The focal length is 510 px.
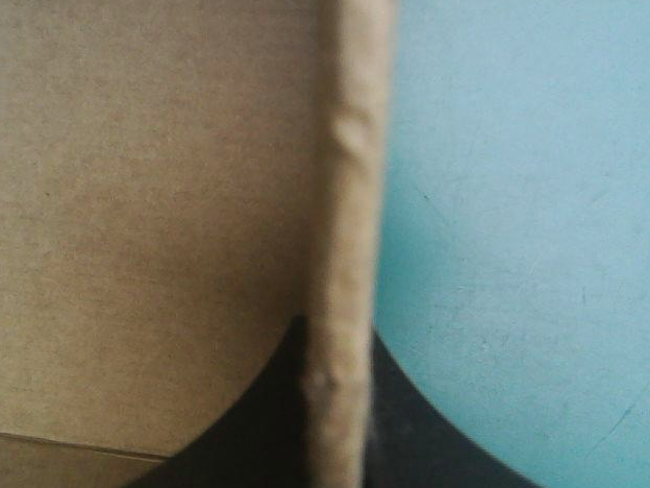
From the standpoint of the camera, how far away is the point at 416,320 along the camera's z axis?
234 mm

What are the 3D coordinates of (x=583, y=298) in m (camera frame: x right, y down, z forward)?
(0.112, 0.023, 0.226)

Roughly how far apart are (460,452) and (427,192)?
6.50 inches

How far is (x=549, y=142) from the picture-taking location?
0.217 m

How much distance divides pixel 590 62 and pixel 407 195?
92 millimetres

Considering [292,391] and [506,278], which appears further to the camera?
[506,278]

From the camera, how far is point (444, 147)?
222mm

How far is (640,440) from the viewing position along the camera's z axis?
233 millimetres

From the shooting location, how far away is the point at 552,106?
0.706ft

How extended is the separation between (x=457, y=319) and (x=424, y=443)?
16.7 cm

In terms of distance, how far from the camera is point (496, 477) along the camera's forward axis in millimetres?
64

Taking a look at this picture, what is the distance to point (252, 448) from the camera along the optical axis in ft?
0.229

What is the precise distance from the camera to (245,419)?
78 millimetres

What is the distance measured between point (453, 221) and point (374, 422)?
16.0cm

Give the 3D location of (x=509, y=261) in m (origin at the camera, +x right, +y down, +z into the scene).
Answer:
(0.081, 0.007, 0.226)

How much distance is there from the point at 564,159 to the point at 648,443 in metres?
0.131

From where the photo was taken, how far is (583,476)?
23.7 centimetres

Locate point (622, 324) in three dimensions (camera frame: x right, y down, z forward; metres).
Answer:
(0.128, 0.035, 0.226)

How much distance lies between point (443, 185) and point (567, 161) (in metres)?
0.052

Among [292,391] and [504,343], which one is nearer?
[292,391]
